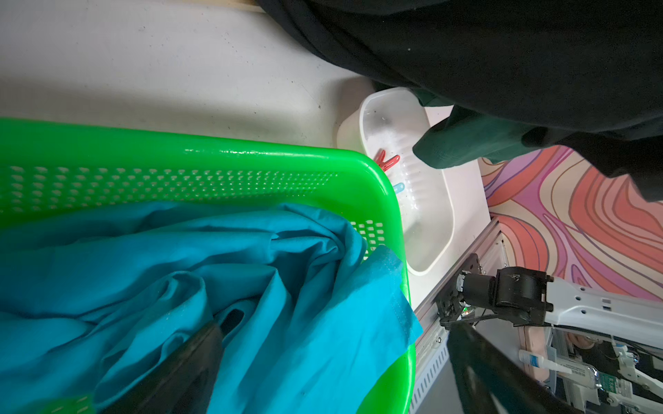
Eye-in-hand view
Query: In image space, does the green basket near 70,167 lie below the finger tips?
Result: No.
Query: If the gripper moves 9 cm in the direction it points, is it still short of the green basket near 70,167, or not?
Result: No.
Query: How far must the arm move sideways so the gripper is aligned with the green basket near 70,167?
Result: 13.1 cm to the left, more or less.
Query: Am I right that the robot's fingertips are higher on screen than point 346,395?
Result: Yes.
